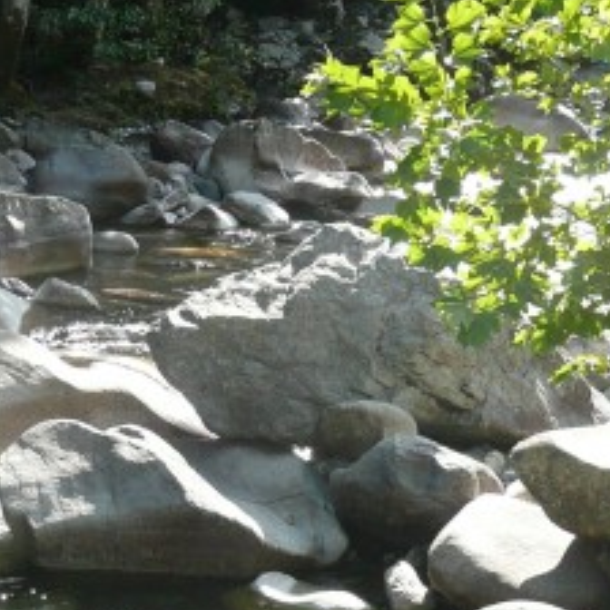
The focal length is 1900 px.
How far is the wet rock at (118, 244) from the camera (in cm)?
1580.5
